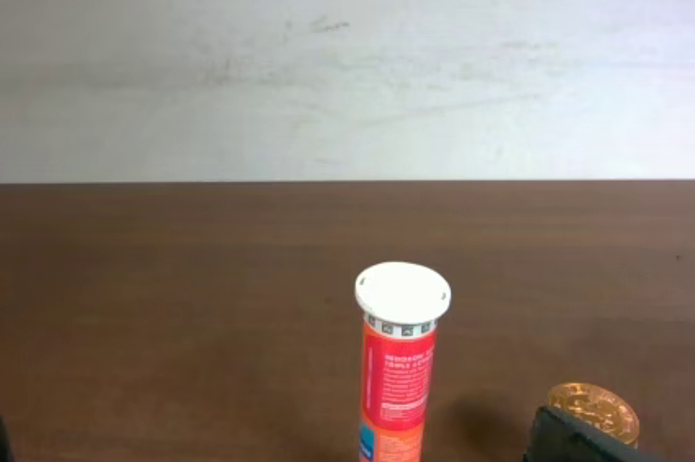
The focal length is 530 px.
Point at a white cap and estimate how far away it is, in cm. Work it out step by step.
Position in the image: (400, 290)
Edges: (356, 293), (449, 293)
Size in the image = 449 - 356 = 93 px
Physical size ≈ 3.2 cm
Depth = focal length × physical size / size in the image = 530 × 3.2 / 93 = 18.2 cm
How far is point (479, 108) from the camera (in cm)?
56.4
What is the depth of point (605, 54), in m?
0.521
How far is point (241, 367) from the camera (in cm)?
36.4
